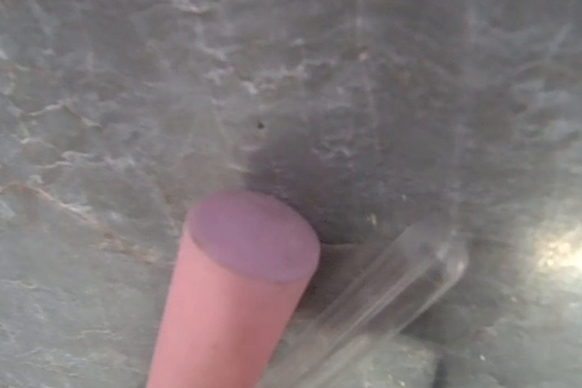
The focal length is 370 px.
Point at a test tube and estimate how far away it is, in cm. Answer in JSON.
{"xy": [419, 268], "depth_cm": 8.1}
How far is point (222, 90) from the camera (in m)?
0.071
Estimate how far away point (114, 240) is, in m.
0.096
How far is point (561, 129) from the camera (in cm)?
6.2
